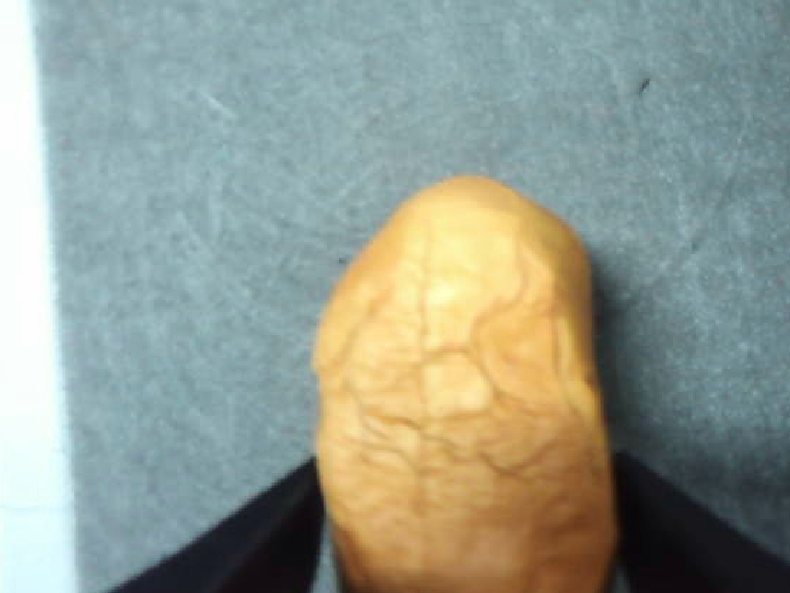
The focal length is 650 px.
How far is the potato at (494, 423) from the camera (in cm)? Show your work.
Physical size ≈ 4.4 cm
Edges: (316, 443), (603, 412)
Size in the image = √((603 − 316)² + (443 − 412)²) = 289 px
Depth = focal length × physical size ÷ size in the image = 650 × 4.4 ÷ 289 = 9.9 cm
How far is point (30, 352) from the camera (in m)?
0.150
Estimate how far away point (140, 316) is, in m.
0.150
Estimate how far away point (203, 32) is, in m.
0.158
